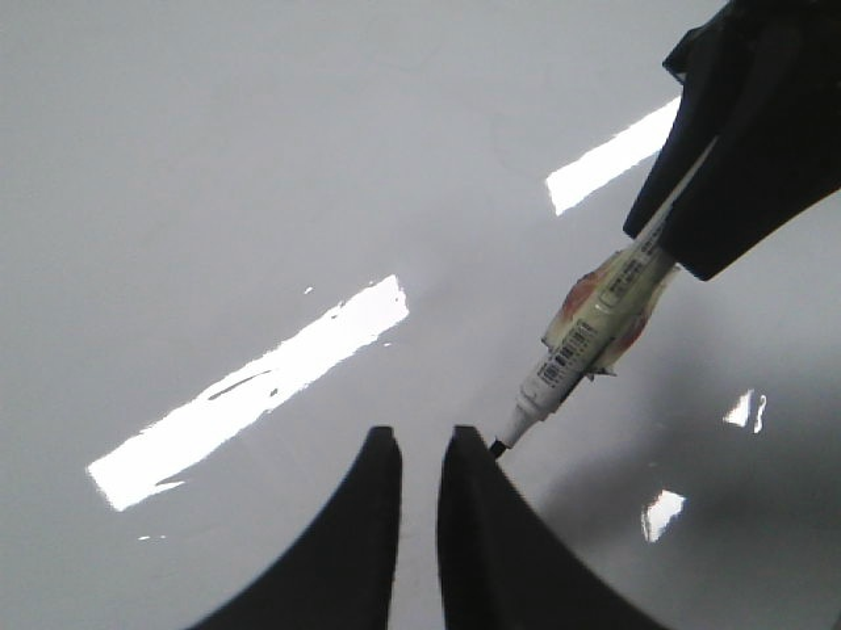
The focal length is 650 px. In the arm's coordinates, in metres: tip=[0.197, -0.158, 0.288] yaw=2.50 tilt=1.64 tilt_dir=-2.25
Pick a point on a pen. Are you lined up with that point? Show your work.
Pen: at (585, 341)
Spot straight below the gripper: (418, 472)
Offset right in the image ≈ 0.048 m
Offset up in the image ≈ 0.092 m
Image right, in the arm's axes = (cos(yaw), sin(yaw)) = (cos(2.50), sin(2.50)) = (-0.801, 0.598)
Image up, in the arm's axes = (-sin(yaw), cos(yaw)) = (-0.598, -0.801)
Move = offset right × image right + offset up × image up = 0.048 × (-0.801, 0.598) + 0.092 × (-0.598, -0.801) = (-0.093, -0.045) m
New position = tip + move = (0.197, -0.158) + (-0.093, -0.045) = (0.104, -0.203) m
Length of the move = √((-0.093)² + (-0.045)²) = 0.103 m
Lined up (within 0.02 m)? 0.103 ≥ 0.02, so no
